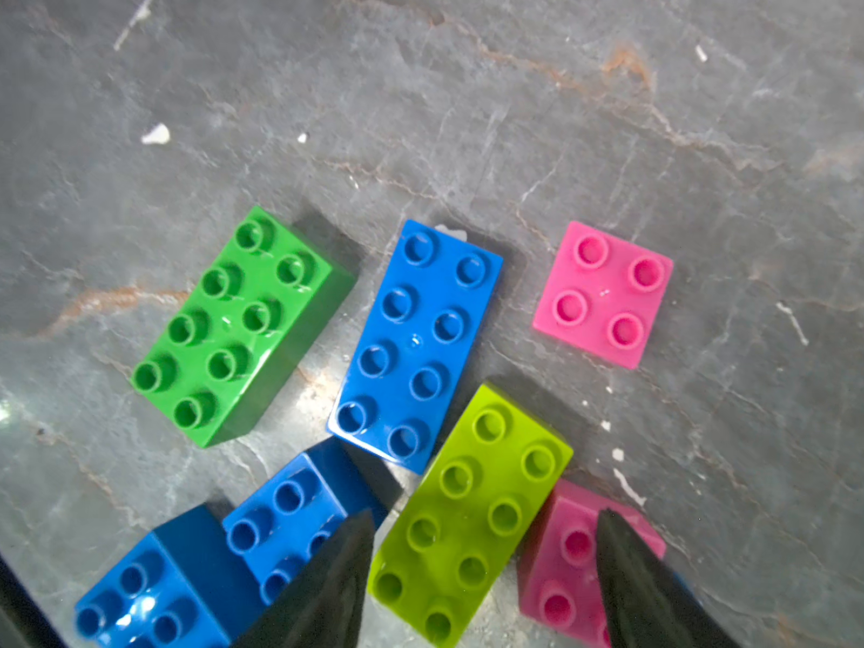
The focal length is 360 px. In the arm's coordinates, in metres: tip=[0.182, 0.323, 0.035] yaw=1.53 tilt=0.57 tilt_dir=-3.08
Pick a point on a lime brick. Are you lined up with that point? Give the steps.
Lime brick: pixel (466, 493)
Where the gripper would land: (490, 519)
Gap right in the picture ≈ -0.006 m
Gap up in the picture ≈ 0.007 m
Picture right, in the arm's axes = (cos(yaw), sin(yaw)) = (cos(1.53), sin(1.53)) = (0.041, 0.999)
Picture up, in the arm's axes = (-sin(yaw), cos(yaw)) = (-0.999, 0.041)
Move = gap right × picture right + gap up × picture up = -0.006 × (0.041, 0.999) + 0.007 × (-0.999, 0.041) = (-0.007, -0.006) m
Target = tip + move = (0.182, 0.323) + (-0.007, -0.006) = (0.175, 0.317) m
Distance to move = √((-0.007)² + (-0.006)²) = 0.009 m
Lined up (within 0.02 m)? 0.009 < 0.02, so yes
